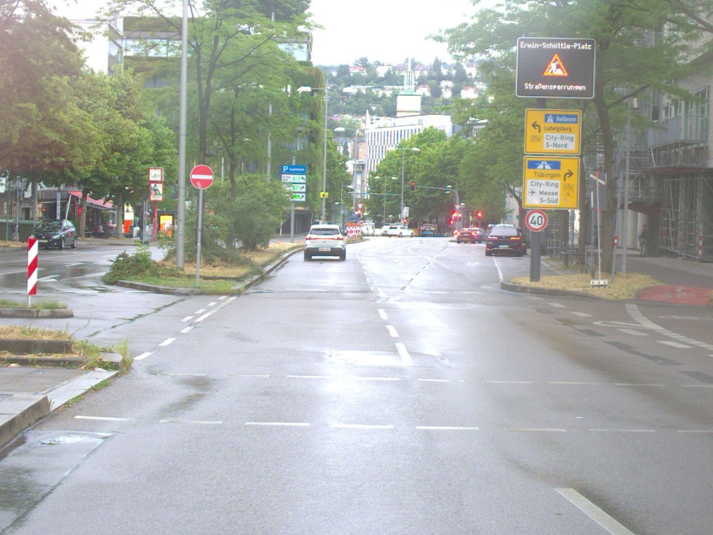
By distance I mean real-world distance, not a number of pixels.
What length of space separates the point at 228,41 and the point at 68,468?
137ft

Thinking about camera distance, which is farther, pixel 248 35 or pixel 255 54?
pixel 248 35

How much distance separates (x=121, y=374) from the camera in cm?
1615

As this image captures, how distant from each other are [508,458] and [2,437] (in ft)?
11.6

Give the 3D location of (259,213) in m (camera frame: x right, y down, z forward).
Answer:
(-3.49, -1.90, 55.40)

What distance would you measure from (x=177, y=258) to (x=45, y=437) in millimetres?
37766

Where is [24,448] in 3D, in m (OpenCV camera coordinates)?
(-2.38, 1.29, 11.11)

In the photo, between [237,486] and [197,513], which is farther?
[237,486]

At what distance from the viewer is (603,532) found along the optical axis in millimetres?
8250

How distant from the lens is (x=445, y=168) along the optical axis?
42.0m

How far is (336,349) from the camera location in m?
20.6

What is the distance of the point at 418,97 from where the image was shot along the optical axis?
41769 mm

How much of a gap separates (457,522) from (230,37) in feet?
136

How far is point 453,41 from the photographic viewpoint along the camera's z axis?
48.0m

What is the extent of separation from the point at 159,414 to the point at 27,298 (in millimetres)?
14800

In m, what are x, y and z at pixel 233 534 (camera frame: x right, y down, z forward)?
(-0.65, 1.40, 8.17)

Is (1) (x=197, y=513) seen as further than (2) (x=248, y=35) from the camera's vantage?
No

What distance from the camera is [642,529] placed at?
842 cm

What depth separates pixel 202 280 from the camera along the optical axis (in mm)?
39647

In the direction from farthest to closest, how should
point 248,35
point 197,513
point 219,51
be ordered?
point 248,35
point 219,51
point 197,513

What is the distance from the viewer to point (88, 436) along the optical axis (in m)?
11.5

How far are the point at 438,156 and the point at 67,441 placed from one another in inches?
1235

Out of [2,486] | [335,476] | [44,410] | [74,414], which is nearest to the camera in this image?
[2,486]
